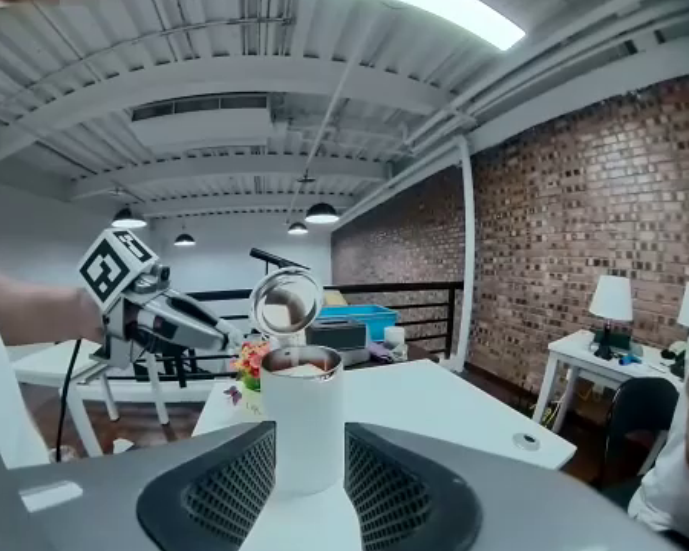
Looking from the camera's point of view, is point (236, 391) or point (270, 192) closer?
point (236, 391)

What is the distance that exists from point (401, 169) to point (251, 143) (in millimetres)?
2448

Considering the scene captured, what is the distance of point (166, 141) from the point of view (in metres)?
2.09

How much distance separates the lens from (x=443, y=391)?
637 millimetres

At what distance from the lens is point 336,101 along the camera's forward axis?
187.0cm

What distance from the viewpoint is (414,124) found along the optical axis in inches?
112.59

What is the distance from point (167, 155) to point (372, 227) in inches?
158.76

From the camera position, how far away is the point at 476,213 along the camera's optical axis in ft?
8.18

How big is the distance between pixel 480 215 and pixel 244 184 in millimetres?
4162

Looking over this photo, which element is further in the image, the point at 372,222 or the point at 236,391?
the point at 372,222

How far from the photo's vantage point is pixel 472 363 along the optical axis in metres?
2.45

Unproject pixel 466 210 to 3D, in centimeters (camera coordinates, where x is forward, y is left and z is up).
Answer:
(242.1, -131.4, 71.7)

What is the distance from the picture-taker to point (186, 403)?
160.4 centimetres

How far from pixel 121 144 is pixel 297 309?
3.93m

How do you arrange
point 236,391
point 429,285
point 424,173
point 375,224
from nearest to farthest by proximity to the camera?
point 236,391 → point 429,285 → point 424,173 → point 375,224

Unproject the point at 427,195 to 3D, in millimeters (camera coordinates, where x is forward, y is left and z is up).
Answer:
(3321, -1216, 1171)

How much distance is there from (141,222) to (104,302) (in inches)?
157.64

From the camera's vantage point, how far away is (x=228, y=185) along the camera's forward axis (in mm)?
4328

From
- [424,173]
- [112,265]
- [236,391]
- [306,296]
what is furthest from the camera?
[424,173]

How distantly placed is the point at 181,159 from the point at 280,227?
2433 millimetres

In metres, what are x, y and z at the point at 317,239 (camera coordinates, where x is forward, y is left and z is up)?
(5.310, 0.600, 0.835)

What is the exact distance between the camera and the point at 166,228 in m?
4.19

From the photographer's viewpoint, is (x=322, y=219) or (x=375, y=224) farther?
(x=375, y=224)
